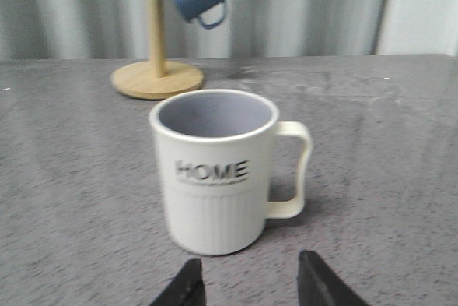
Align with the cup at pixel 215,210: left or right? Left, as far as I can tell.
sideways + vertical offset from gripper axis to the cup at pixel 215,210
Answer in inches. You'd move 0.9 inches left and 1.5 inches down.
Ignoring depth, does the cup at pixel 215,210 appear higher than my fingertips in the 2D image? Yes.
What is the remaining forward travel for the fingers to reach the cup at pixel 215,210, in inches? 5.2 inches forward.
